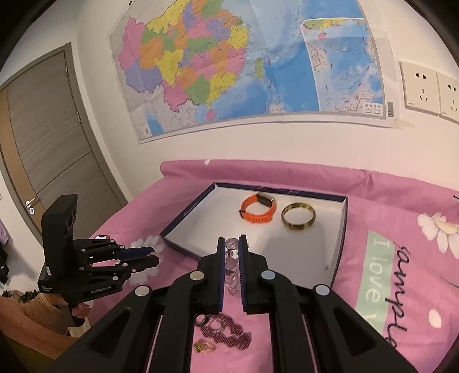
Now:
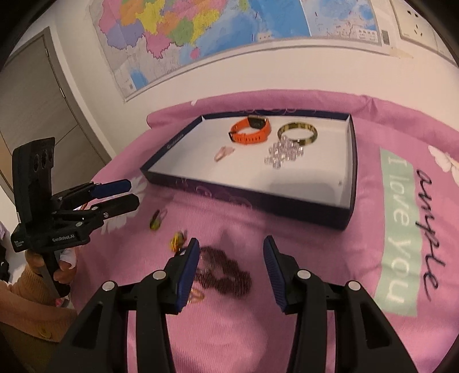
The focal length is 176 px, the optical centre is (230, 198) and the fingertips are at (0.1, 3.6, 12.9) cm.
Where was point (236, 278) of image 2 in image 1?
[241, 336]
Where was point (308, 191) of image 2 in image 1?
[299, 276]
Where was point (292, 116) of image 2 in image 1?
[295, 195]
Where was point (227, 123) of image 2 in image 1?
[238, 195]
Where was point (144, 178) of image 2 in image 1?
[161, 240]
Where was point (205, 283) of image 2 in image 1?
[217, 339]
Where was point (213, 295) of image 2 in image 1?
[222, 348]
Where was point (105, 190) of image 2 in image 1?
[130, 254]
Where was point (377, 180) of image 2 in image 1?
[359, 263]
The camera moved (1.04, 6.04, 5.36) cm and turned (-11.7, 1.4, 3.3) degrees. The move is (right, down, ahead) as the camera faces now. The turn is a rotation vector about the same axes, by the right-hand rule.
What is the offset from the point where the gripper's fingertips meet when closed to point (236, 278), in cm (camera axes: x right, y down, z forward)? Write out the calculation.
Match in image 1: (241, 336)
Lens distortion: too large to triangulate
Depth by eye ≈ 13.6 cm
Right of the camera ≈ 0.5 cm
Down from the camera ≈ 6.6 cm
Offset = (right, down, depth) − fingertips = (0.5, 6.6, 13.6) − (0.1, 3.6, 12.9) = (0.4, 3.0, 0.7) cm
Would the fingertips close on that exact spot? no
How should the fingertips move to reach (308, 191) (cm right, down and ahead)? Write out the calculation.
Match in image 1: (299, 276)
Lens distortion: too large to triangulate
Depth by eye ≈ 17.2 cm
Right of the camera ≈ 8.1 cm
Down from the camera ≈ -0.7 cm
Offset = (right, down, depth) − fingertips = (8.1, -0.7, 17.2) − (0.1, 3.6, 12.9) = (8.0, -4.3, 4.3) cm
Would the fingertips close on that exact spot? no
